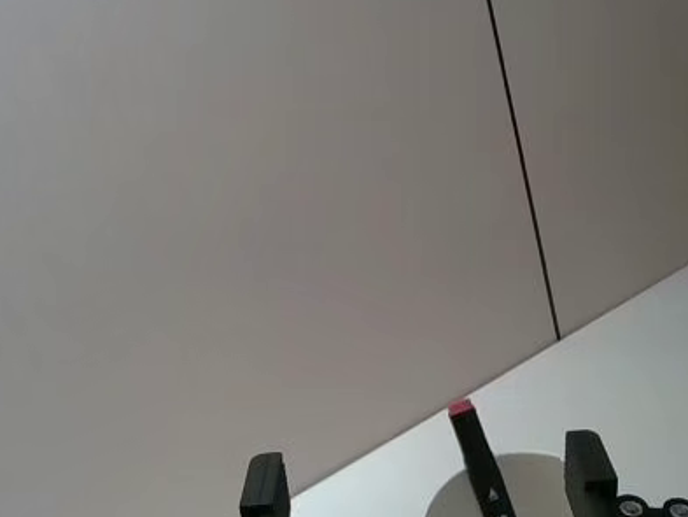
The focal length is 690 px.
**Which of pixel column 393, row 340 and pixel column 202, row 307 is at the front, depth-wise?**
pixel column 202, row 307

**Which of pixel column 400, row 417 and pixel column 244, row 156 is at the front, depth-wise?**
pixel column 244, row 156

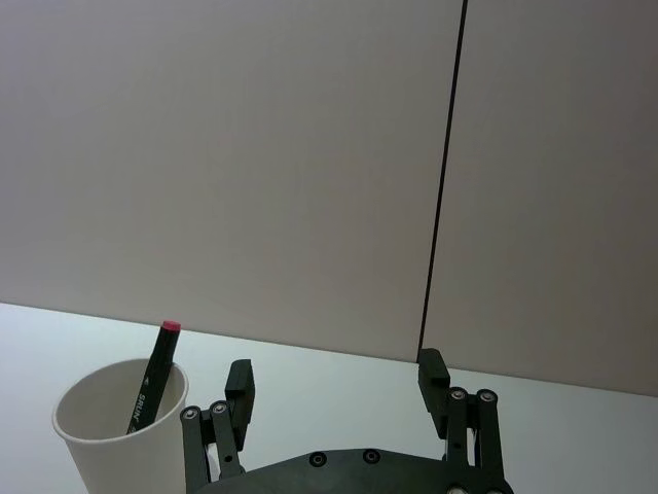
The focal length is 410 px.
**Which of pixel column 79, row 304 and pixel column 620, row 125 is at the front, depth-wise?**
pixel column 620, row 125

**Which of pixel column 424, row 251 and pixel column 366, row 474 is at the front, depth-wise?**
pixel column 366, row 474

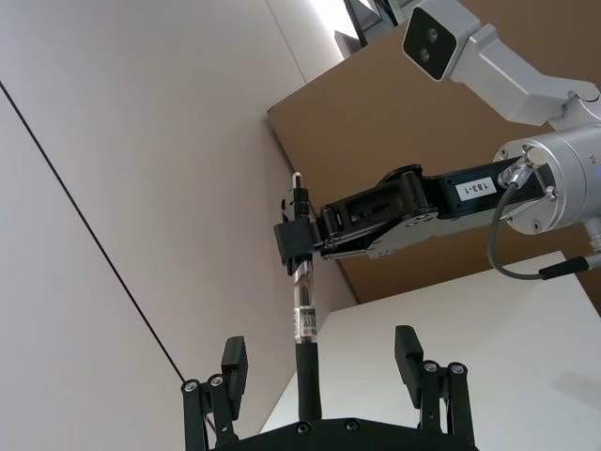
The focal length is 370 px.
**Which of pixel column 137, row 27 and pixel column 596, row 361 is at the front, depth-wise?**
pixel column 596, row 361

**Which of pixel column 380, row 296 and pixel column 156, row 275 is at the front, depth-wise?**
pixel column 156, row 275

